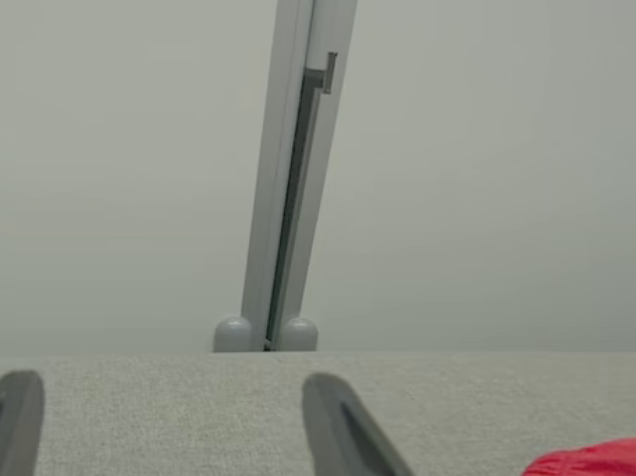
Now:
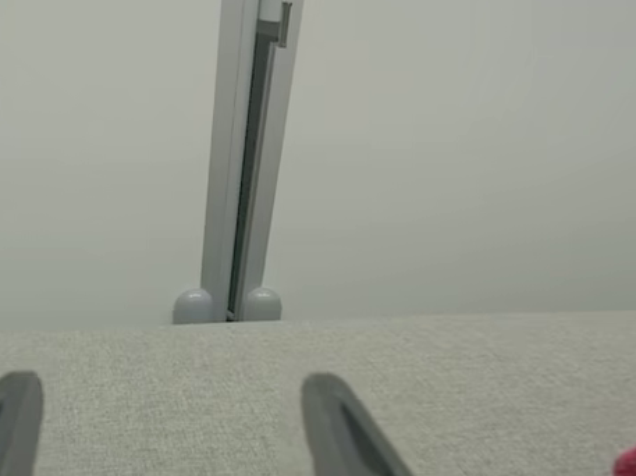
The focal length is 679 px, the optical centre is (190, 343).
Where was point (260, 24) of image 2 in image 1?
[307, 71]
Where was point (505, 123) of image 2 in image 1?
[538, 167]
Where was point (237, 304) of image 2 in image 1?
[275, 332]
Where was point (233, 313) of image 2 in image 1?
[271, 342]
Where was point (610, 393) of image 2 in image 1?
[630, 429]
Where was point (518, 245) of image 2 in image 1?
[548, 283]
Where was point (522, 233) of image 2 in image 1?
[552, 271]
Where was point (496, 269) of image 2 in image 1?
[526, 305]
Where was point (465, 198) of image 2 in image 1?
[497, 237]
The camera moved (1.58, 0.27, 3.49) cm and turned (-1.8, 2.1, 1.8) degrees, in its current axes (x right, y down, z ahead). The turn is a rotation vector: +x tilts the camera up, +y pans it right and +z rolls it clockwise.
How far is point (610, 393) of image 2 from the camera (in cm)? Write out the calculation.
In image 1: (630, 429)
Lens distortion: too large to triangulate
Depth ~ 31.7 cm
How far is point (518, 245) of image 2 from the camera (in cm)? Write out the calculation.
In image 1: (548, 283)
Lens distortion: small
Corrected for the turn = (548, 283) rotated by (1.8, -2.1, -1.8) degrees = (516, 252)
Disparity in y = 252 - 245 = 7 px, too small to triangulate
Depth ~ 69.9 cm
